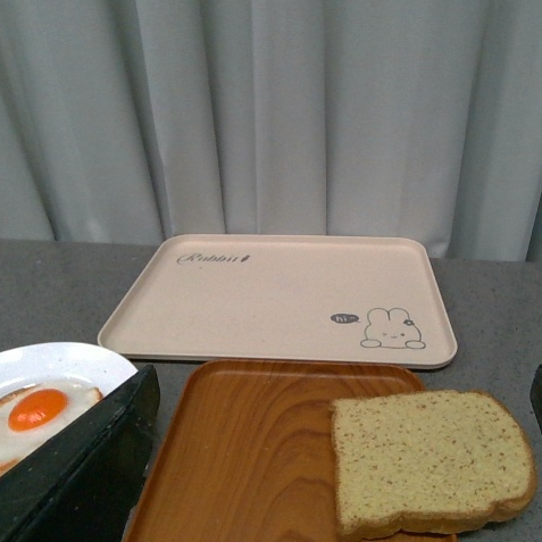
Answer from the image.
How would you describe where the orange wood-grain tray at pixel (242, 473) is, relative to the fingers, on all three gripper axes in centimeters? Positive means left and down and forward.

[5.3, 24.1, 15.1]

